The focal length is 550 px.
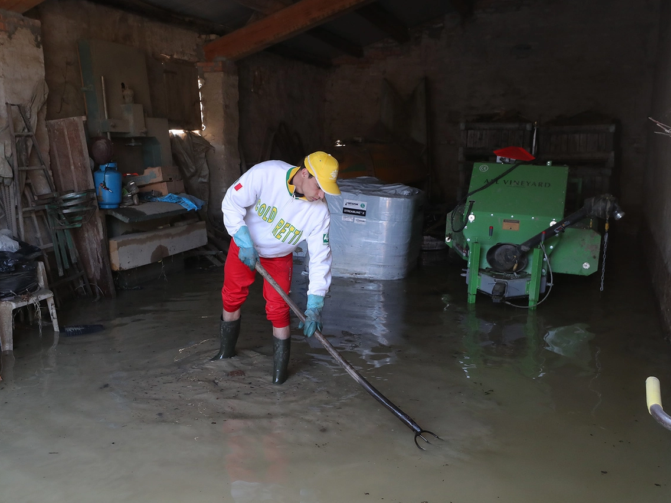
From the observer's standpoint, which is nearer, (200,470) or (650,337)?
(200,470)

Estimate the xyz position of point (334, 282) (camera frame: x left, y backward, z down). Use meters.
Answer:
(0.01, -5.76, 0.32)

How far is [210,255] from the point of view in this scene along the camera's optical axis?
6.47 metres

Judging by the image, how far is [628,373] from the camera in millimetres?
3567

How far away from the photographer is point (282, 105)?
29.6ft

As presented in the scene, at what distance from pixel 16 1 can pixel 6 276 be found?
2.12 meters

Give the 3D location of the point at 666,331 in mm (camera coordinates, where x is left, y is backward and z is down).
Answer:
(-2527, -4188, 608)

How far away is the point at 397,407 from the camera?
2887 mm

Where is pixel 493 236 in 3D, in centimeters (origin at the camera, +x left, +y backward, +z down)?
(-139, -486, -14)

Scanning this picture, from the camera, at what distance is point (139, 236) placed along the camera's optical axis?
539cm

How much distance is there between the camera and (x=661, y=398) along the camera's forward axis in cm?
328

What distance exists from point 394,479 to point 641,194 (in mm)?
8171

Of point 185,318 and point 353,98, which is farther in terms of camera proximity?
point 353,98

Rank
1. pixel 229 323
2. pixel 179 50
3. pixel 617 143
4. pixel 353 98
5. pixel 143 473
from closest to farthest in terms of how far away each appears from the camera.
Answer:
1. pixel 143 473
2. pixel 229 323
3. pixel 179 50
4. pixel 617 143
5. pixel 353 98

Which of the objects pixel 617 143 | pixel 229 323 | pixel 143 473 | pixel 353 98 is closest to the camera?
pixel 143 473

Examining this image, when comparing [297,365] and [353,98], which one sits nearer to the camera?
[297,365]

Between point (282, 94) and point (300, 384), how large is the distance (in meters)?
6.54

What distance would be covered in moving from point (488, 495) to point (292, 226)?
171cm

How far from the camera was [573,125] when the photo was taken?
7.60 meters

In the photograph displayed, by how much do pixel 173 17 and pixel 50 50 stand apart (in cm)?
175

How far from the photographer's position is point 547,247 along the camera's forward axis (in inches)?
185

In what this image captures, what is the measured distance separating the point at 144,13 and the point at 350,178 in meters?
2.87

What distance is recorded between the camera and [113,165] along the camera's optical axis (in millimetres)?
5168
